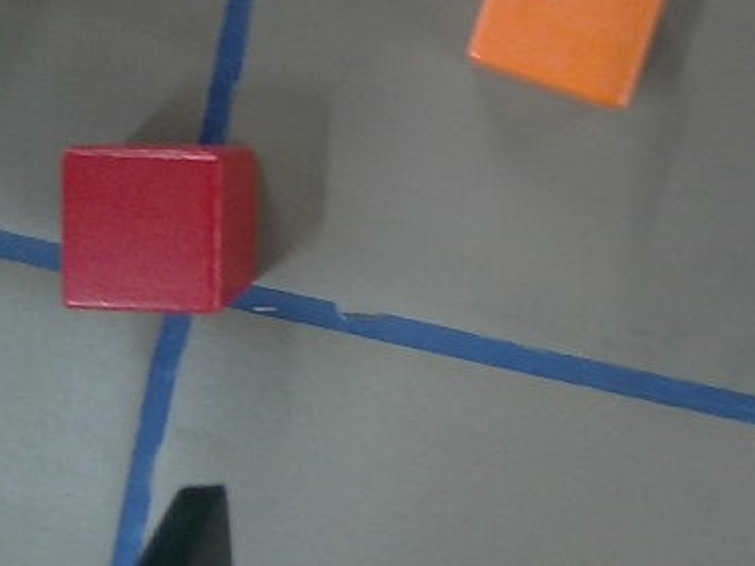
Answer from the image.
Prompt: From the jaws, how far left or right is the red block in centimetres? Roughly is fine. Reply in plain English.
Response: That's 10 cm left.

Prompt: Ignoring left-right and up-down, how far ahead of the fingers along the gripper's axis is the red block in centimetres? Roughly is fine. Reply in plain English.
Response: About 12 cm along the axis.

